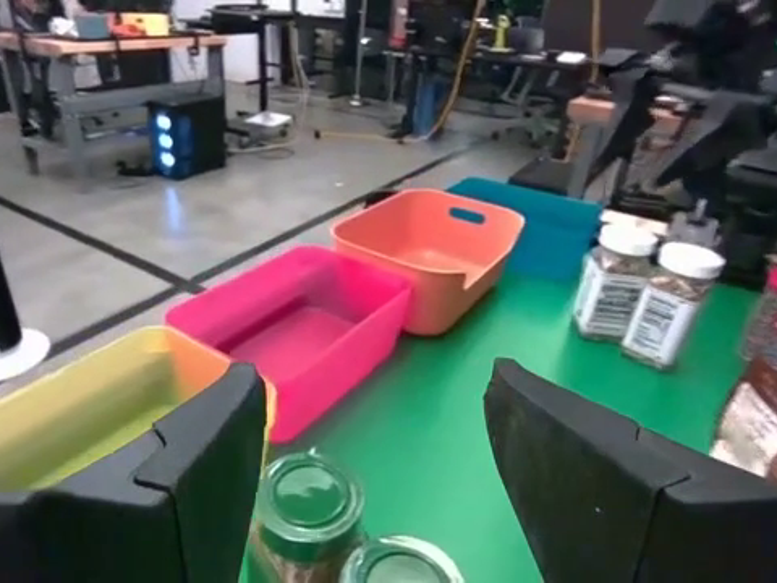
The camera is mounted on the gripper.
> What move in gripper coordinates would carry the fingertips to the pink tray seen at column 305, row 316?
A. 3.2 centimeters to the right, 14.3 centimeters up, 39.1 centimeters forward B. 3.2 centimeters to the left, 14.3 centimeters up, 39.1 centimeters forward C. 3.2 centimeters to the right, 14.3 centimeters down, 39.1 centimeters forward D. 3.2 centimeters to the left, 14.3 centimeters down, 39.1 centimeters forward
D
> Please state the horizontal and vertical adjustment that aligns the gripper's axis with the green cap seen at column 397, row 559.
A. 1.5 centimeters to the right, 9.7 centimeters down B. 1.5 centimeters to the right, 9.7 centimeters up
A
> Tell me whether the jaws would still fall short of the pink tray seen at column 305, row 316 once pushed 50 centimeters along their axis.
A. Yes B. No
B
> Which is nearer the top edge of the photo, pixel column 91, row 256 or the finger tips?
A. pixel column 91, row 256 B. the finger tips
A
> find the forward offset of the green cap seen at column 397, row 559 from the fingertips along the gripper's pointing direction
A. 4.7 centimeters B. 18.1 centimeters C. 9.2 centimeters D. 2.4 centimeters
A
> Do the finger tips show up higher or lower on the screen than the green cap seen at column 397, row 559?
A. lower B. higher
B
